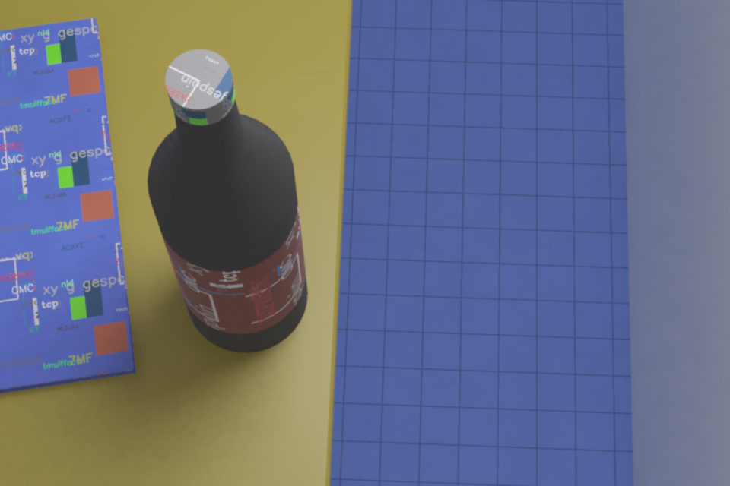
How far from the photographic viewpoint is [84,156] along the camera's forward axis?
101.8 cm

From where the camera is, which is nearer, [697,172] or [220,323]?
[220,323]

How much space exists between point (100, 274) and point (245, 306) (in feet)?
0.443

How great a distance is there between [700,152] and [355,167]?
0.600 metres

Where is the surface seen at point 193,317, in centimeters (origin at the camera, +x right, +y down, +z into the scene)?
(-10.3, 4.5, 96.0)

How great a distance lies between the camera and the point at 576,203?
6.687ft

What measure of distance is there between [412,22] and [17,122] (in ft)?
3.812

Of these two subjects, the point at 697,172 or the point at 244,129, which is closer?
the point at 244,129

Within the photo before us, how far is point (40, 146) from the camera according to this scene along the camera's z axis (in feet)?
3.346

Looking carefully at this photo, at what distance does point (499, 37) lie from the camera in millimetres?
2122

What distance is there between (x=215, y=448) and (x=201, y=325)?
7.5 cm

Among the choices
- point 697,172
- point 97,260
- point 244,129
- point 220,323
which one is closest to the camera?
point 244,129

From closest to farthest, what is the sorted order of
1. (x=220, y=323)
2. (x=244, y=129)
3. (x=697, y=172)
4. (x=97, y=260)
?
(x=244, y=129)
(x=220, y=323)
(x=97, y=260)
(x=697, y=172)

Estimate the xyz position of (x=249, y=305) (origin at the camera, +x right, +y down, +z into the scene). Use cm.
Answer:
(-6.5, 3.5, 89.7)

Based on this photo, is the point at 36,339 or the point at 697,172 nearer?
the point at 36,339

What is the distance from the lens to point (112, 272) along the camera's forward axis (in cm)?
99.0

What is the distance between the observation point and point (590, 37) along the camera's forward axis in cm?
212.2

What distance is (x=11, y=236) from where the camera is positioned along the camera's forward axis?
3.275 ft

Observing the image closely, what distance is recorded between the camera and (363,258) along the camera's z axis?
2012mm

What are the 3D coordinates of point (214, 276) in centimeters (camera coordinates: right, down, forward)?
(-8.1, 1.8, 84.9)

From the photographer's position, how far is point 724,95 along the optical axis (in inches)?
57.51

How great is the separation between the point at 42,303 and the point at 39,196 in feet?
0.236

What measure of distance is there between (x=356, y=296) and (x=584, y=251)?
29.5cm
